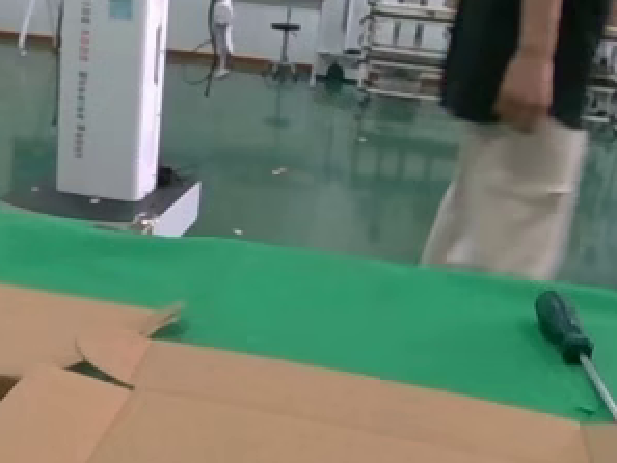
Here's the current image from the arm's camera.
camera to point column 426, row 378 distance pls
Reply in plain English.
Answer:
Seen from the camera, point column 426, row 378 lies at a depth of 59.3 cm.
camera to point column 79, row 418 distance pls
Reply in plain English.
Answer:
The distance between the lens and point column 79, row 418 is 38.1 cm.
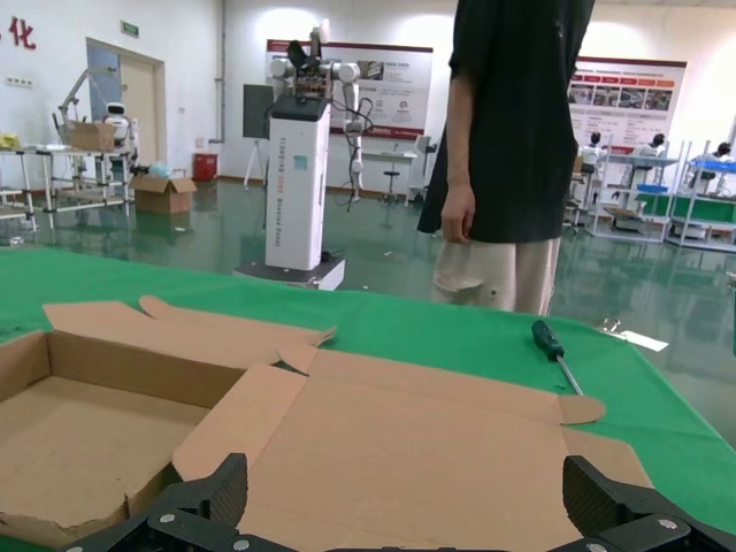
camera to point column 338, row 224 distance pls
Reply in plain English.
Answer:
Seen from the camera, point column 338, row 224 lies at a depth of 520.8 cm.
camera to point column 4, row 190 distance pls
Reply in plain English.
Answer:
The distance between the lens and point column 4, row 190 is 390.6 cm.
